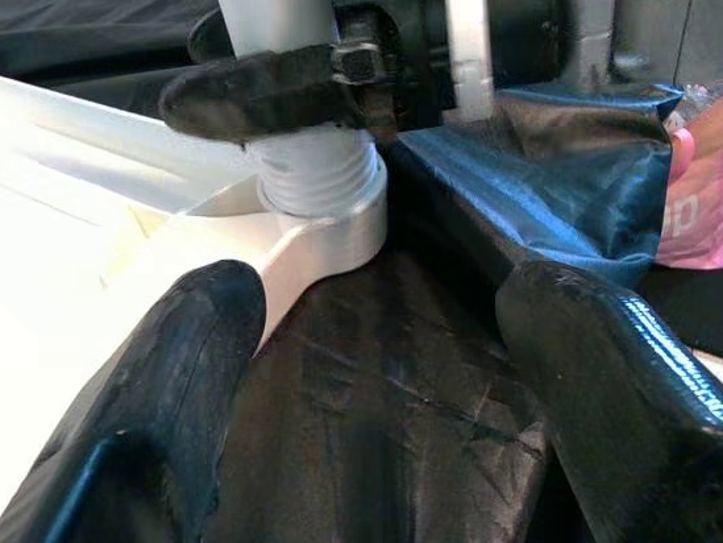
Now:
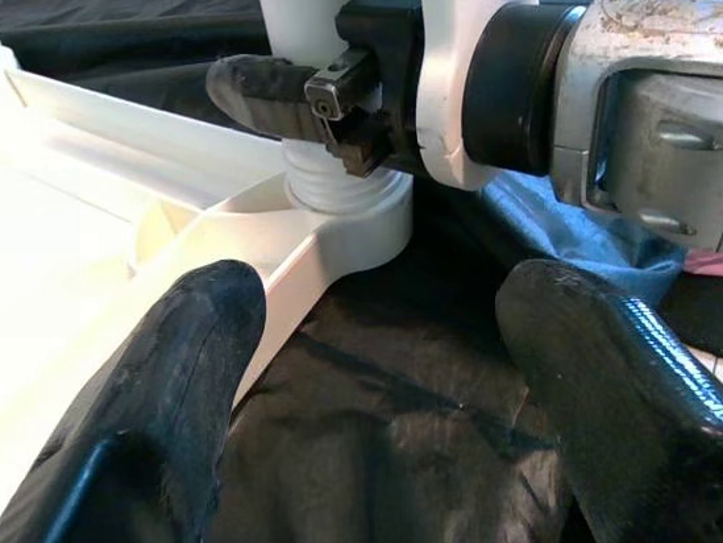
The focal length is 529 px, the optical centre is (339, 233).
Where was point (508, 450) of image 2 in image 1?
[471, 444]
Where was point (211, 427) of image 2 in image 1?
on the gripper
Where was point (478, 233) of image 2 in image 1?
[445, 232]
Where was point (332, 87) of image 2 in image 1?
moved
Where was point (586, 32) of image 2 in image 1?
moved
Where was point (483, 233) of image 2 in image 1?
[450, 232]
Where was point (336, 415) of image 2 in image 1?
[306, 414]
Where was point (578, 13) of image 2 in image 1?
moved
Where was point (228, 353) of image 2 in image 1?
on the gripper
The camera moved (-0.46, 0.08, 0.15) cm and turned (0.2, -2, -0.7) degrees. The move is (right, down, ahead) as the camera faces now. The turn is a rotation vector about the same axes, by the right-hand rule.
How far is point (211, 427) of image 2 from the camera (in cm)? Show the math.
Match in image 1: it moves with the camera, so can't triangulate
Depth by eye ~ 7.1 cm
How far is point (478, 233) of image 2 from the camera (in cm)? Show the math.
Match in image 1: (445, 232)
Lens distortion: small
With the camera's turn undone = (445, 232) rotated by (-0.2, 2, 0.7) degrees = (464, 235)
Disparity in x = 464 - 478 = -14 px
Pixels from centre = 464 - 339 = 125 px
Depth = (focal length * move right - pixels from centre * move ahead) / disparity = (529 * (-0.46) - 125 * 0.15) / (-14) = (-243.34 - 18.75) / (-14) = -262.09 / (-14) = 18.7 cm
